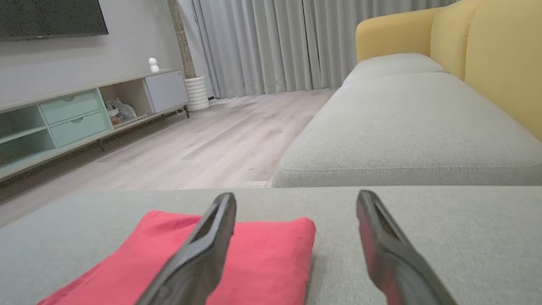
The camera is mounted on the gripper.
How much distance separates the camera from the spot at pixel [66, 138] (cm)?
203.4 centimeters
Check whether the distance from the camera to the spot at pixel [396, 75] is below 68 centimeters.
no
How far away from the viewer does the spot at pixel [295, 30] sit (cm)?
352.4 centimeters
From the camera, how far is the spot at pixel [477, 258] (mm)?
241 millimeters
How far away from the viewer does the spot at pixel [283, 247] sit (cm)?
24.2 centimeters
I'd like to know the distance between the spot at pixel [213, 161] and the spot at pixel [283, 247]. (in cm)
158.2 centimeters
